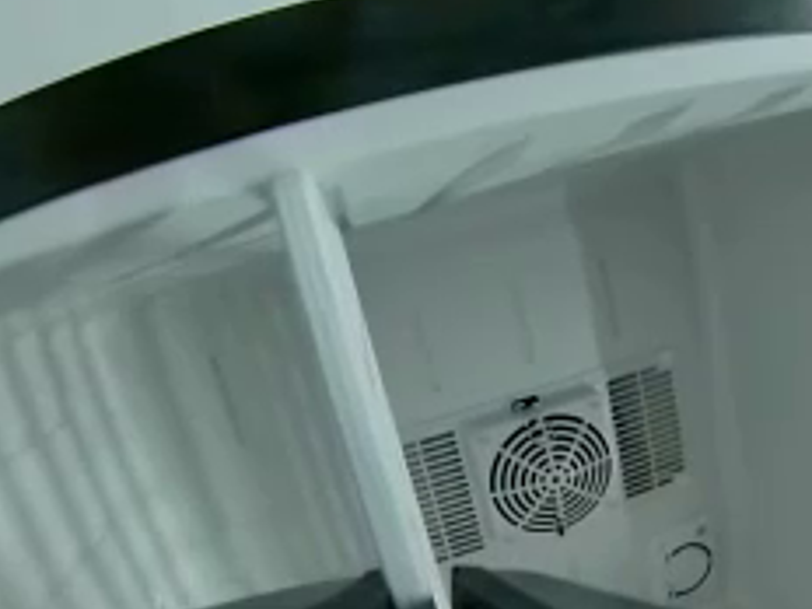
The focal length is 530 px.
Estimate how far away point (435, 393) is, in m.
0.317
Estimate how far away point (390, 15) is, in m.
0.086
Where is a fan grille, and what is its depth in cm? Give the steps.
Pixel: (544, 463)
Opposite edges: (504, 518), (596, 427)
Size in the image = sqrt((596 - 504)^2 + (518 - 427)^2) = 129 px
Real size ≈ 8.4 cm
Depth = focal length * real size / size in the image = 530 * 8.4 / 129 = 34.5 cm
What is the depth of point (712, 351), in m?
0.332
